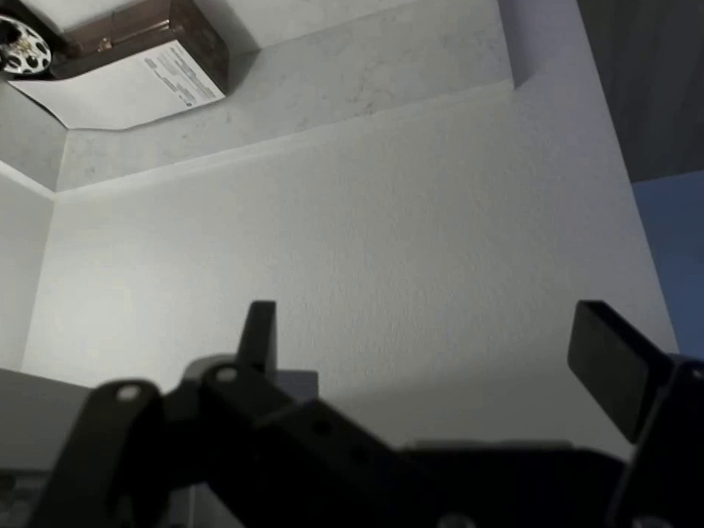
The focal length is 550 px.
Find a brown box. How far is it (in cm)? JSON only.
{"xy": [163, 19], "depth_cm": 63.3}
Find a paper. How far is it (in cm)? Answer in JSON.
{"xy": [154, 84], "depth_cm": 69.7}
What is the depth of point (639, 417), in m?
0.13
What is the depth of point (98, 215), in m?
0.77
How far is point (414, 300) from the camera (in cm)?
55.8
